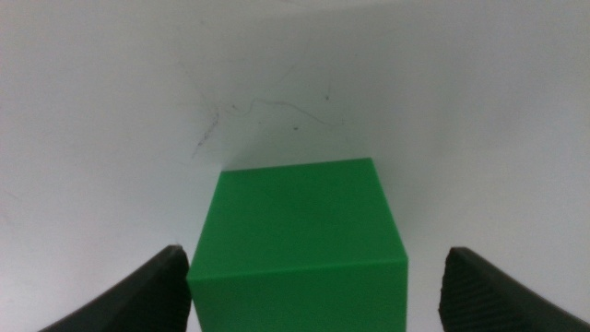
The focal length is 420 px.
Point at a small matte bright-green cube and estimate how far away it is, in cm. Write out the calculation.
Location: (300, 264)
Edge pixels: (198, 245), (402, 245)
Apparent span = 402 − 198 = 204 px
Physical span ≈ 4.7 cm
Depth = focal length × physical span ÷ apparent span = 420 × 4.7 ÷ 204 = 9.7 cm
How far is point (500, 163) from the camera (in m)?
0.13
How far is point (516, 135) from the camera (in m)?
0.13
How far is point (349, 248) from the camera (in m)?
0.09
